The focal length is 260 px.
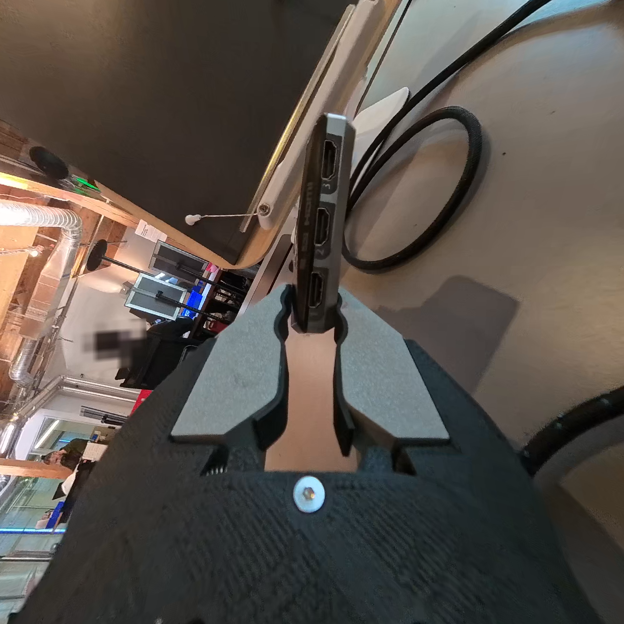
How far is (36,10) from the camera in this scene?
0.304 metres

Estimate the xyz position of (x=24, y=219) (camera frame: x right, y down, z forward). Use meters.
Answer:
(-3.165, -1.021, 2.879)

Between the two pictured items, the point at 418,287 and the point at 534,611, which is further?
the point at 418,287

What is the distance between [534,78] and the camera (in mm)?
158

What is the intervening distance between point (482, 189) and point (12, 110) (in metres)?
0.535

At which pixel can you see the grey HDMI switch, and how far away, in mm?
(320, 219), 107 mm

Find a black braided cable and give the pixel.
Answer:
(463, 183)

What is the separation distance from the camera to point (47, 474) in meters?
4.466

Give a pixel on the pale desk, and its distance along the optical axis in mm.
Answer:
(540,236), 121 mm

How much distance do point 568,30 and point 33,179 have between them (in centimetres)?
502.1

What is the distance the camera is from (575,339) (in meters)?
0.097

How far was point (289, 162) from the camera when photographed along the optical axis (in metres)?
0.238

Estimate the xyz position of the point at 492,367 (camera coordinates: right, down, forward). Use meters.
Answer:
(0.081, 0.025, 0.117)

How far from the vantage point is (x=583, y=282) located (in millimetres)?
101

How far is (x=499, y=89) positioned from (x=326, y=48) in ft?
0.504

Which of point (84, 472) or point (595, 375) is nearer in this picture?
point (595, 375)

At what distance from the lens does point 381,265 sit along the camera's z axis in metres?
0.207

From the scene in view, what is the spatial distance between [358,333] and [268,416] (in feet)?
0.146

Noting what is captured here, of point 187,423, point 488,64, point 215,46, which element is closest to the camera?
point 187,423

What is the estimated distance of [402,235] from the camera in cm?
20.9
